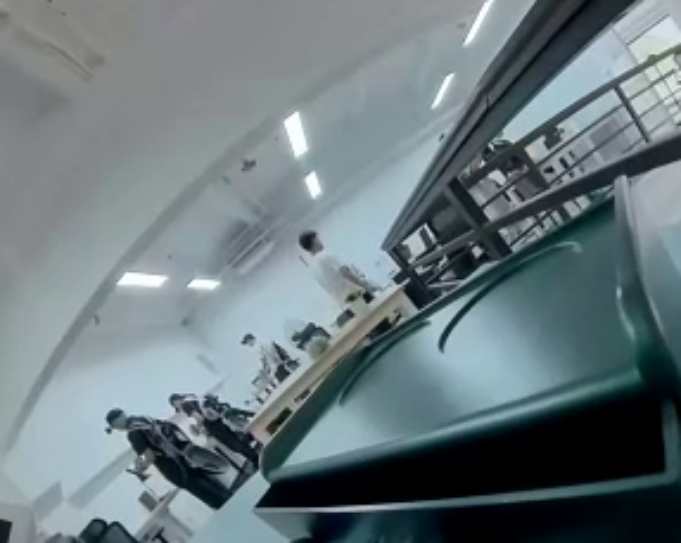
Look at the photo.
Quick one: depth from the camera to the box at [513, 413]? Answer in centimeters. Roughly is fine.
Approximately 9 cm.
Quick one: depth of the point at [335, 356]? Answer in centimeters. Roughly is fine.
Approximately 205 cm.
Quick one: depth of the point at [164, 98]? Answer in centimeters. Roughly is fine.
Approximately 251 cm.
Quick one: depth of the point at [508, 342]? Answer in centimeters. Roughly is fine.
Approximately 12 cm.
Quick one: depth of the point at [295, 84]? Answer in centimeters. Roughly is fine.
Approximately 257 cm.
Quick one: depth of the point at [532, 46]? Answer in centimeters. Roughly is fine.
Approximately 39 cm.
